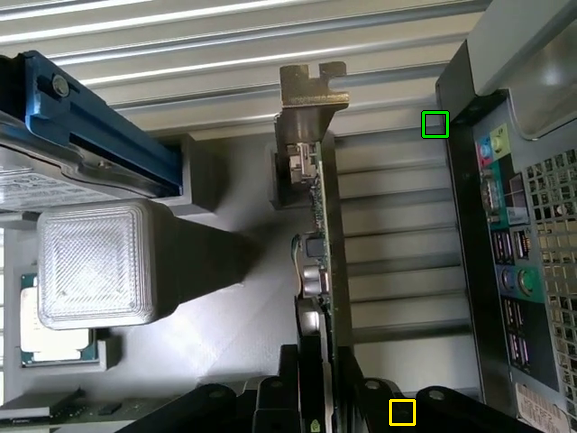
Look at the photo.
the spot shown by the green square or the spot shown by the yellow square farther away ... spot shown by the green square
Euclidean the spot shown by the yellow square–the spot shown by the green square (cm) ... 18.3
